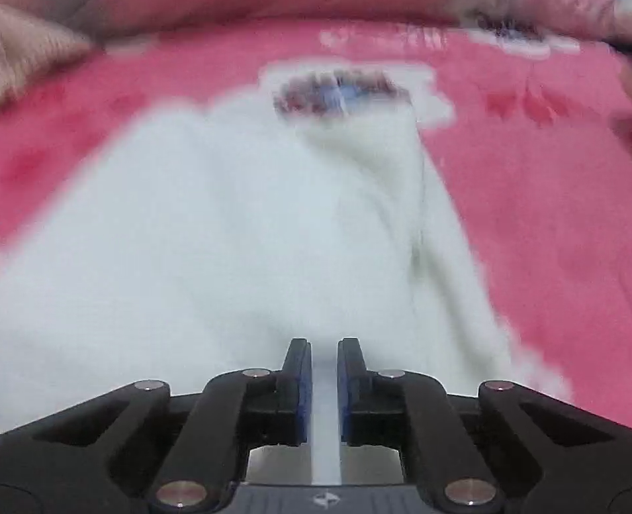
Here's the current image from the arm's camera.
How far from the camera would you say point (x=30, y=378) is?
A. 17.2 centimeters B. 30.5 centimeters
A
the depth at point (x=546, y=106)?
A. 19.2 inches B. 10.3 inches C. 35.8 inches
A
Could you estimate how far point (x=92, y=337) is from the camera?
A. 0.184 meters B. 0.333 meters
A
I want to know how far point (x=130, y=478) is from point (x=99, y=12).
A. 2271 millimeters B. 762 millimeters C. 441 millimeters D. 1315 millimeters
B
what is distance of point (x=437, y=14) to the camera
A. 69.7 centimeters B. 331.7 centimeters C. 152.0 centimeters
A
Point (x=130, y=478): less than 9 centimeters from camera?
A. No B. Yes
B
